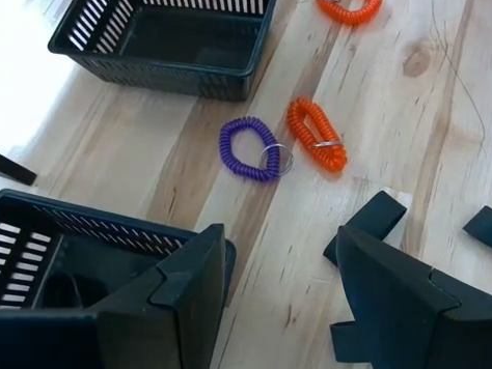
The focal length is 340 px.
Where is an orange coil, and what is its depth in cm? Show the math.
Location: (330, 155)
Opposite edges: (304, 146), (330, 124)
Span in the image = √((330 − 304)² + (146 − 124)²) = 34 px
Actual span ≈ 2.4 cm
Distance from the camera = focal length × actual span / span in the image = 340 × 2.4 / 34 = 24.0 cm
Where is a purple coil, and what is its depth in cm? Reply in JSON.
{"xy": [244, 123], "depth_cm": 25.4}
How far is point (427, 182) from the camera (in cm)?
22.5
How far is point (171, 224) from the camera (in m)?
0.24
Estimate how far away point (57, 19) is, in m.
0.33
